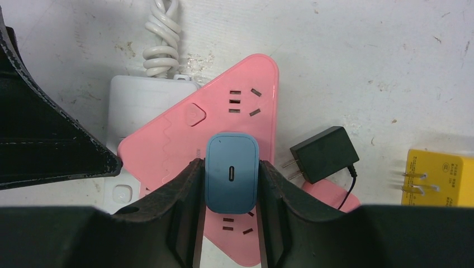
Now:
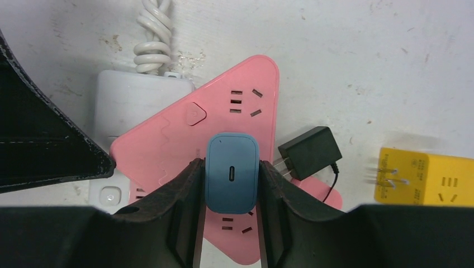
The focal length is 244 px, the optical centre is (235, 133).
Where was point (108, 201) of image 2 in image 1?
[120, 198]
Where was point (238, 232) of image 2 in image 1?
[239, 233]
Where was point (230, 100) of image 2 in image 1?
[229, 100]
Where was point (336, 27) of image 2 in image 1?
[354, 19]
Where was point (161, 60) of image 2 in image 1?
[168, 63]
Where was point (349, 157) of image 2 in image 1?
[370, 160]
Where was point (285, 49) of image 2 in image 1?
[297, 46]
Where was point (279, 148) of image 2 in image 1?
[291, 149]
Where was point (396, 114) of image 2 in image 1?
[428, 112]
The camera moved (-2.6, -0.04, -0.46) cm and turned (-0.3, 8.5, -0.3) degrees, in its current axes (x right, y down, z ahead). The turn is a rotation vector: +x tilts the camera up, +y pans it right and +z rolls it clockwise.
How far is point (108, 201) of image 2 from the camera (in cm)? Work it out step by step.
In image 1: (120, 198)
Lens distortion: small
With the camera's turn undone = (120, 198) rotated by (0.3, -8.5, 0.3) degrees = (72, 202)
Parallax in x = 72 - 108 = -36 px
Pixels from centre = 72 - 235 = -163 px
Depth = (focal length * move right - pixels from centre * move ahead) / parallax = (244 * (-2.6) - (-163) * (-0.46)) / (-36) = (-634.4 - 74.98) / (-36) = -709.38 / (-36) = 19.7 cm
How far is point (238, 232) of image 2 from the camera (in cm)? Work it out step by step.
In image 1: (239, 233)
Lens distortion: small
With the camera's turn undone = (239, 233) rotated by (0.3, -8.5, 0.3) degrees = (202, 232)
Parallax in x = 202 - 238 = -36 px
Pixels from centre = 202 - 235 = -33 px
Depth = (focal length * move right - pixels from centre * move ahead) / parallax = (244 * (-2.6) - (-33) * (-0.46)) / (-36) = (-634.4 - 15.18) / (-36) = -649.58 / (-36) = 18.0 cm
